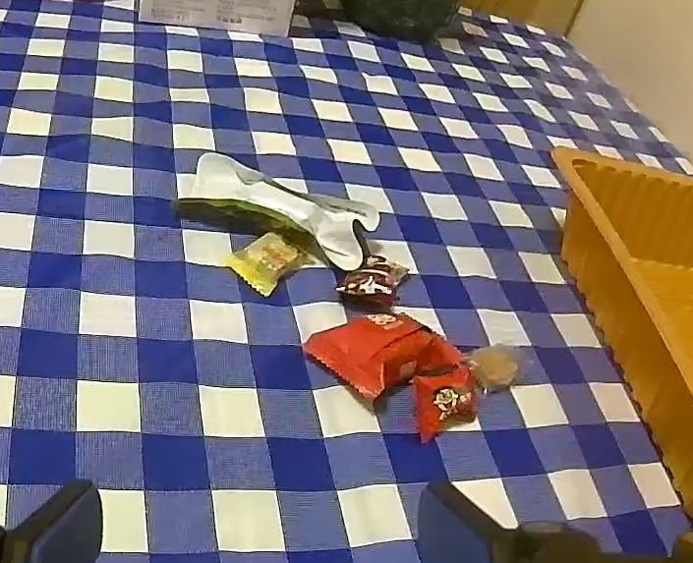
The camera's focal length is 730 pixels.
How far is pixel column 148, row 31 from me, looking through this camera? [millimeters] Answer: Close to 568 millimeters.
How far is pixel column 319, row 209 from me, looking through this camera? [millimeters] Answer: Close to 415 millimeters.
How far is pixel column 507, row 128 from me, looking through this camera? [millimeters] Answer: Close to 620 millimeters.
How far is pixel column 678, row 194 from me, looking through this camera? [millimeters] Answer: Close to 504 millimeters.
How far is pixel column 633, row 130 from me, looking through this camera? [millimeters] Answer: Close to 715 millimeters.
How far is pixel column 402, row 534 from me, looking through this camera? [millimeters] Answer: Close to 298 millimeters.
